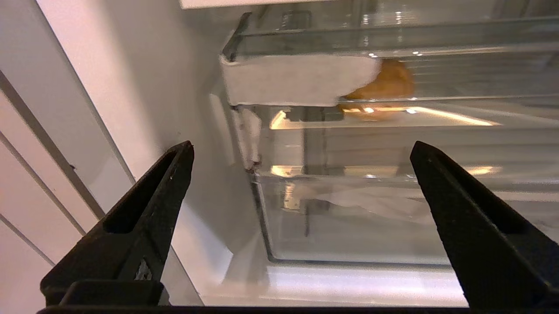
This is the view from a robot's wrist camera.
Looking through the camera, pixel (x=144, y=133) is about 108 millimeters away.
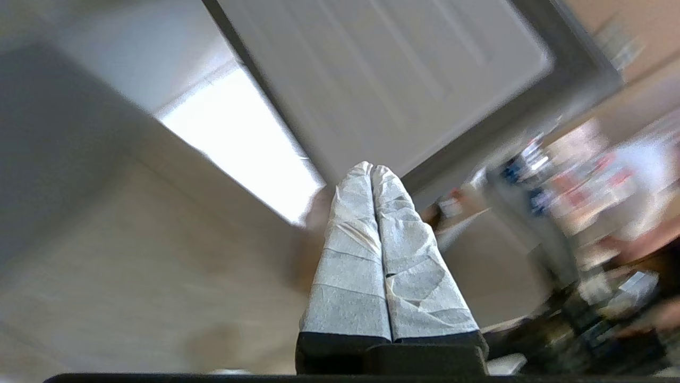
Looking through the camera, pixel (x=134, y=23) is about 457 millimeters away.
